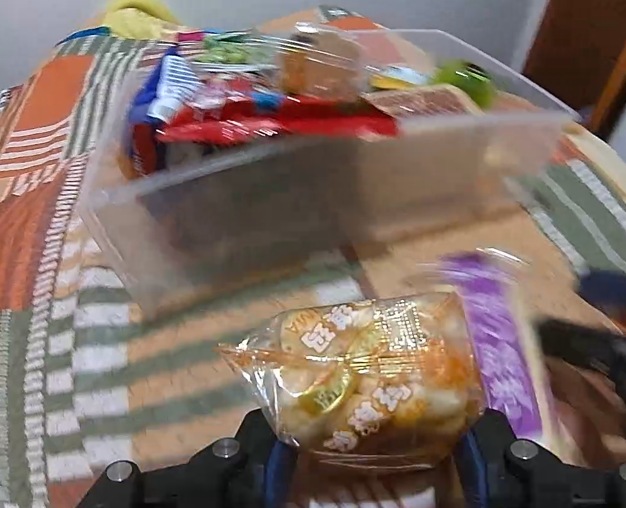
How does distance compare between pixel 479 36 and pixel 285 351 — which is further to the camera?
pixel 479 36

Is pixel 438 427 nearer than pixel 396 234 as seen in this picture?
Yes

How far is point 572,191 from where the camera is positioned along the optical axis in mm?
220

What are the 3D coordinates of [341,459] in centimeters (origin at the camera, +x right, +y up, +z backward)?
(0.6, -5.3, -8.7)

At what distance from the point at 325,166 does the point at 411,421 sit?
111mm

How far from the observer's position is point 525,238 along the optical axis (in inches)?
7.63

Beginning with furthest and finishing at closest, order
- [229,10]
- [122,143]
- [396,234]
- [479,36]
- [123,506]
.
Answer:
[479,36] → [229,10] → [396,234] → [122,143] → [123,506]

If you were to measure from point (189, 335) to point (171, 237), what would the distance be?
0.150 feet

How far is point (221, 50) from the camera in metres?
0.201

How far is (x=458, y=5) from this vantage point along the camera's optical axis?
5.034ft

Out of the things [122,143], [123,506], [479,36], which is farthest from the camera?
[479,36]

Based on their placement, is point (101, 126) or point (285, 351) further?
point (101, 126)

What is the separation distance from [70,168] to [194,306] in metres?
0.239

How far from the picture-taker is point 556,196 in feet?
0.718

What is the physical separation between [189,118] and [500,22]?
229.2 centimetres

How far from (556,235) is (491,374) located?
0.130 meters

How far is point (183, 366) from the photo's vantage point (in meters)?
0.154

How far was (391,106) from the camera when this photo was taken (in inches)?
6.98

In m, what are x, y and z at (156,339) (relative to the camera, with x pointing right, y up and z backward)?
(-0.077, -0.039, -0.165)

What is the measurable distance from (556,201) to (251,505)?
0.831 feet

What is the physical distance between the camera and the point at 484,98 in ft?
0.689

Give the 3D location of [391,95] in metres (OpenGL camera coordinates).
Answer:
(0.038, 0.084, -0.181)

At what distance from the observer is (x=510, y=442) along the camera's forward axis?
0.231 ft
